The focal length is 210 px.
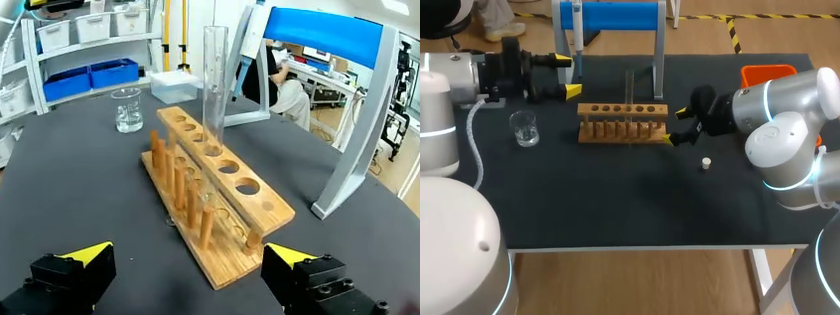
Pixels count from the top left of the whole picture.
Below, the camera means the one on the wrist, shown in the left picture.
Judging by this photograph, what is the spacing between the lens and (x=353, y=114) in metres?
1.471

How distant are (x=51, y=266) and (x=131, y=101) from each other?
1.246ft

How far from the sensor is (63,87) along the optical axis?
4.348ft

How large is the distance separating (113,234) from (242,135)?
31.4 cm

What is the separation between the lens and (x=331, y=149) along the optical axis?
418 millimetres

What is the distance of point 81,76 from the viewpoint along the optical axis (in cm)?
135.9

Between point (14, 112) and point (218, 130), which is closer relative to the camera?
point (218, 130)

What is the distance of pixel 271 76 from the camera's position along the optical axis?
148.2 cm

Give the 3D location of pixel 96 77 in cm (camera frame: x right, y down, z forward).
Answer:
(-90.2, -67.0, 144.5)

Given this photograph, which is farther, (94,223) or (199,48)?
(199,48)

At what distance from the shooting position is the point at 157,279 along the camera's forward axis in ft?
0.586

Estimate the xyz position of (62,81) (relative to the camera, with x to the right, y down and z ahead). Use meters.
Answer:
(-1.143, -0.631, 1.289)

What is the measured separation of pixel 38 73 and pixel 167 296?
186.4 centimetres

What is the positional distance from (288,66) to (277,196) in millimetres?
1891

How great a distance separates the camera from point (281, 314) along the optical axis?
5.96 inches

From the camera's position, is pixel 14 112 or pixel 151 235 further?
pixel 14 112

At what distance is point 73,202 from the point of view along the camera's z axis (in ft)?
0.822
